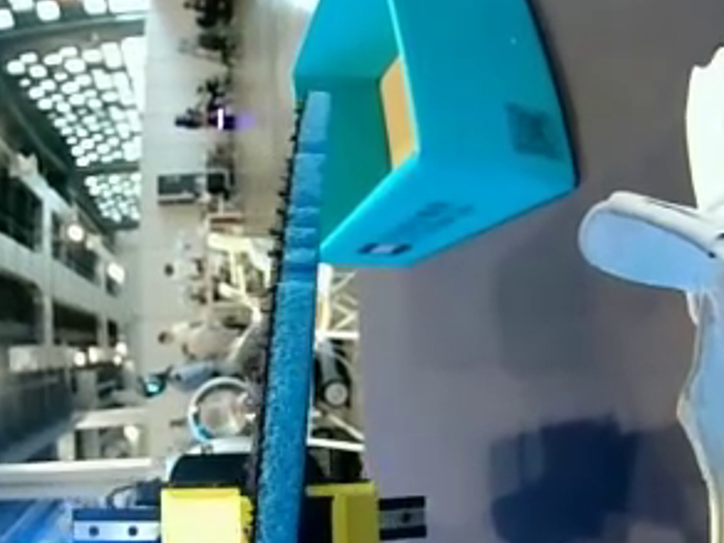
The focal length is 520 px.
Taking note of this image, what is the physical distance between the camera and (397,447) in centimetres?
74.2

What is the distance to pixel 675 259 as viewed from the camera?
143 mm

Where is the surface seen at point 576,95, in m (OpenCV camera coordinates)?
(0.175, -0.151, 0.386)

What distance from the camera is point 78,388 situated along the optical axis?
260.37 inches

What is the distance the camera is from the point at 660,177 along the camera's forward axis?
311 mm

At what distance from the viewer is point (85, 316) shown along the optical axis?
6977 millimetres

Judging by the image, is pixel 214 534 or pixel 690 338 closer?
pixel 214 534

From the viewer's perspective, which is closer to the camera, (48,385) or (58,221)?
(48,385)

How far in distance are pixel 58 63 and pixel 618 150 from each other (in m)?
8.208

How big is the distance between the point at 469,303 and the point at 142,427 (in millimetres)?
6808

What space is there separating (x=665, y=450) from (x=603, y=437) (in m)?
0.064

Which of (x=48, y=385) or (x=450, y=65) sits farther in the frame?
(x=48, y=385)

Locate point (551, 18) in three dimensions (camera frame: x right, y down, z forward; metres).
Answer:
(0.170, -0.229, 0.400)

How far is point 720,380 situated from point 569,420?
0.796ft

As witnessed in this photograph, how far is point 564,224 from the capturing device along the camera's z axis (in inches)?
16.28

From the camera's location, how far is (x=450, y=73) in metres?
0.370

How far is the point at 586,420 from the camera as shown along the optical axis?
37.6 cm

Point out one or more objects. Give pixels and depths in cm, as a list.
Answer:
- insole [286, 420]: 8.2 cm
